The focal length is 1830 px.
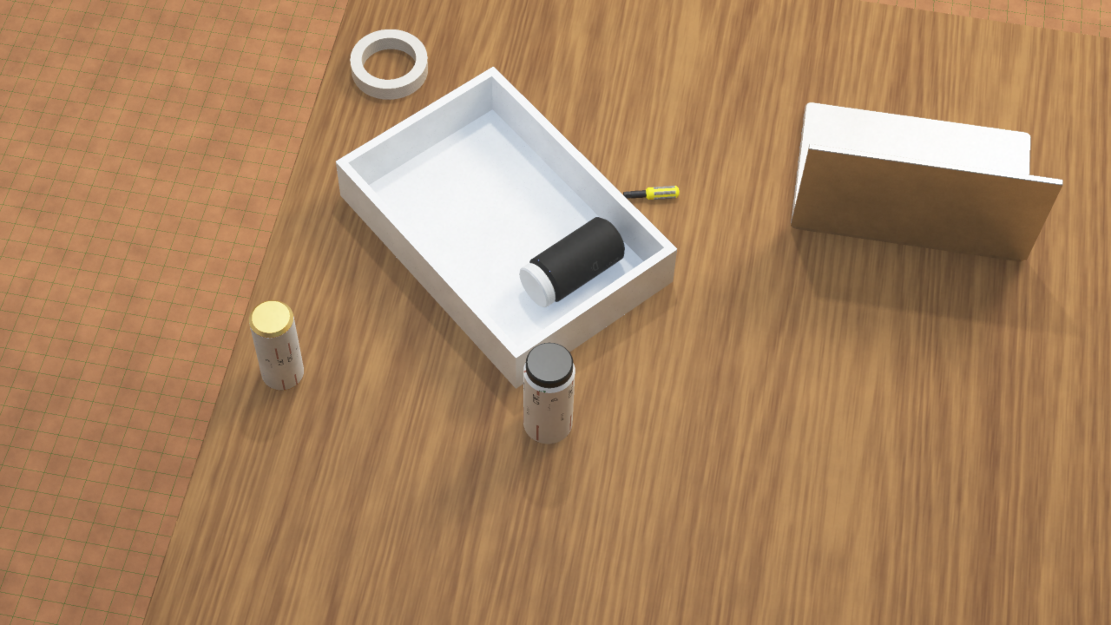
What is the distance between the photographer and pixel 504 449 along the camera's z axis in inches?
88.42

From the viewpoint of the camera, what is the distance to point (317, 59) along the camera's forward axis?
3.68 m

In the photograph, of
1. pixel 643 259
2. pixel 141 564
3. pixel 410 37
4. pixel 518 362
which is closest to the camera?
pixel 518 362

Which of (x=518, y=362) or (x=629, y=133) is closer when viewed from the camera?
(x=518, y=362)

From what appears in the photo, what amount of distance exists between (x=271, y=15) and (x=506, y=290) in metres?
1.58

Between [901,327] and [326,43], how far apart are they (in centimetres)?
172.6

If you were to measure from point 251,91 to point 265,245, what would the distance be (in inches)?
14.73

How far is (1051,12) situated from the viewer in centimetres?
378.3

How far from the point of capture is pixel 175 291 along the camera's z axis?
3380 millimetres

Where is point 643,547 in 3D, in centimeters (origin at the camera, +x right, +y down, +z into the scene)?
(10.5, 28.0, 217.8)

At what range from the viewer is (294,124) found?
359.3 centimetres

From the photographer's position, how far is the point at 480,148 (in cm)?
249.0

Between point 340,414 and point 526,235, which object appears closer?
point 340,414

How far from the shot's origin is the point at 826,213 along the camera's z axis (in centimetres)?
238.0

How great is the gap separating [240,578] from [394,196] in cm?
57.4

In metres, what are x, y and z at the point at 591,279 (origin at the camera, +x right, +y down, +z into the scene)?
(0.046, -0.043, 2.350)

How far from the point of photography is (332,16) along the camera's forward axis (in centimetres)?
374.4
